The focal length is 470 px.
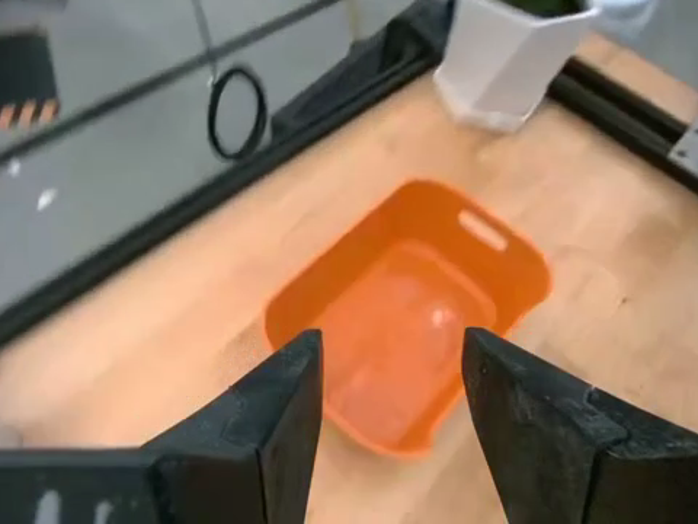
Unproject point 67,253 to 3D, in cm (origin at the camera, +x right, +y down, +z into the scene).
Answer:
(-79.6, -2.2, 133.1)

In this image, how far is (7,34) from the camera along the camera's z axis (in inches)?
69.86

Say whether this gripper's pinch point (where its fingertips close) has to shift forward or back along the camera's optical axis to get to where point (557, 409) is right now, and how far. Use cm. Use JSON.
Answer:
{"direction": "back", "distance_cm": 4.4}

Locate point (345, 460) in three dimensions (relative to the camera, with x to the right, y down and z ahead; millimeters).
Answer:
(-3, 147, 348)

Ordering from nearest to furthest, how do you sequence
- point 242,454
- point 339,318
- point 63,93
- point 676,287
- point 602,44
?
point 242,454, point 339,318, point 676,287, point 602,44, point 63,93

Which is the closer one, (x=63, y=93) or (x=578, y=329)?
(x=578, y=329)

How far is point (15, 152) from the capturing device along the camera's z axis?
1.50m

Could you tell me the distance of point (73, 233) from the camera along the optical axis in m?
1.36

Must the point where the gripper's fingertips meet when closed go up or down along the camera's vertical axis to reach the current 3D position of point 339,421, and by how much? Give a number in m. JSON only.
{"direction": "down", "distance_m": 0.082}

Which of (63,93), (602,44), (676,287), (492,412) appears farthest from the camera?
(63,93)

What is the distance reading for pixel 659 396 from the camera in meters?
0.40

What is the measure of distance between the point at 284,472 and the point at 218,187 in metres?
0.41

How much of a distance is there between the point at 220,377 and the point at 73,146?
1481 mm

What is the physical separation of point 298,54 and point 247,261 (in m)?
1.67

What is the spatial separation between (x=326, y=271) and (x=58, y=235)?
4.240 feet

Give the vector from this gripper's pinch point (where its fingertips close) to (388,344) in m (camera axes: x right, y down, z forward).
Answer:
(0.022, 0.049, 0.286)

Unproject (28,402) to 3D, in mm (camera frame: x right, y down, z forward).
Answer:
(-236, 104, 345)

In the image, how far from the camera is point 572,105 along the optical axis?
22.58 inches

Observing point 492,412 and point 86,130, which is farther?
point 86,130

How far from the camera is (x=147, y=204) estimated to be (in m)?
1.44

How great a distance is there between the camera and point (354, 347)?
1.280 ft

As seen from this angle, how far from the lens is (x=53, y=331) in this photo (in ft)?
1.22

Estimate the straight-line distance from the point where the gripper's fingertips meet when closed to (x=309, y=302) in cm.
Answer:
26.2

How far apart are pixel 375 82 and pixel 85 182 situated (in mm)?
1252

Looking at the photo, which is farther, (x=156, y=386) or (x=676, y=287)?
(x=676, y=287)

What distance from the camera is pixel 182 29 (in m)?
1.90

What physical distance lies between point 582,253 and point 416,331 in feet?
0.65
